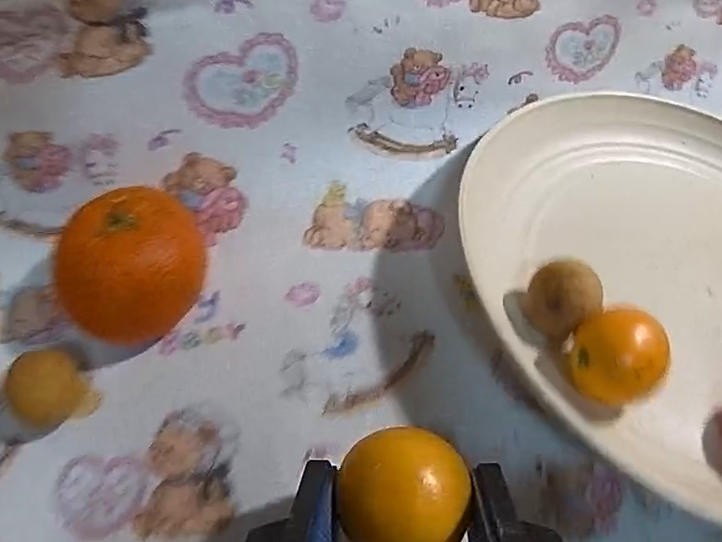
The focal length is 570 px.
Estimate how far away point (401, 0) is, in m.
0.159
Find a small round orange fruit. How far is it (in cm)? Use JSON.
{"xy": [622, 351], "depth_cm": 14.0}
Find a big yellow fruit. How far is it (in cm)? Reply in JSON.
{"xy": [401, 484], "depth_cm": 10.6}
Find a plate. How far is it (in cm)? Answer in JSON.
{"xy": [684, 208], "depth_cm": 20.8}
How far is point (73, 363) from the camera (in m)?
0.148
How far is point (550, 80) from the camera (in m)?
0.206
